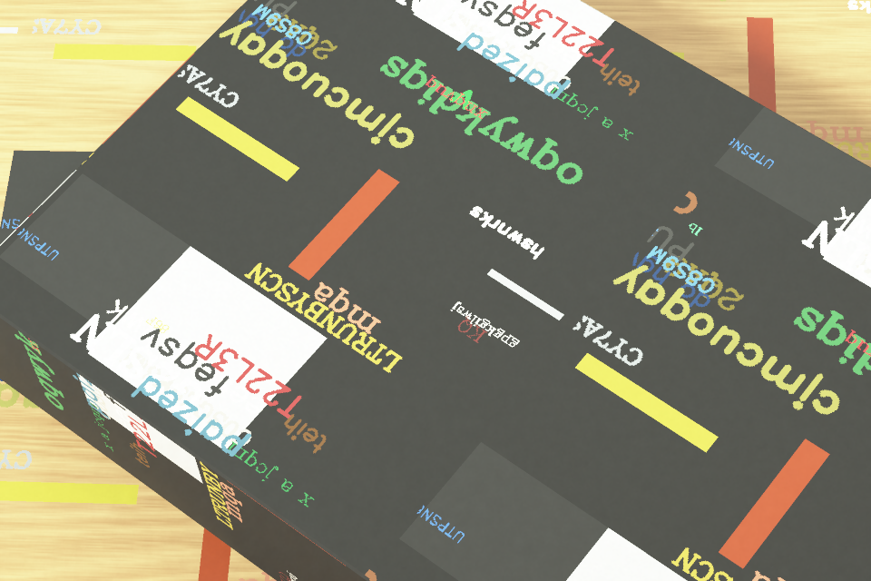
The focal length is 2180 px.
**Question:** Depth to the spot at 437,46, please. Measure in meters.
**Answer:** 0.679 metres

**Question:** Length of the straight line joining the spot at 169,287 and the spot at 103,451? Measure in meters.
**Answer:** 0.065 metres

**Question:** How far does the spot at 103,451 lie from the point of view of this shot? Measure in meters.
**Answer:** 0.672 metres

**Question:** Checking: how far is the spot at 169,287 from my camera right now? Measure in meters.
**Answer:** 0.638 metres

